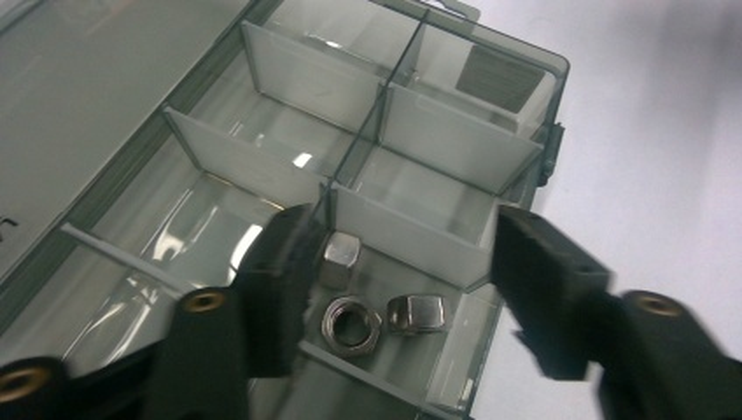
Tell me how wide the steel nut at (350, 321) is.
Just about 2.1 cm.
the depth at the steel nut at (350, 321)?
14.6 cm.
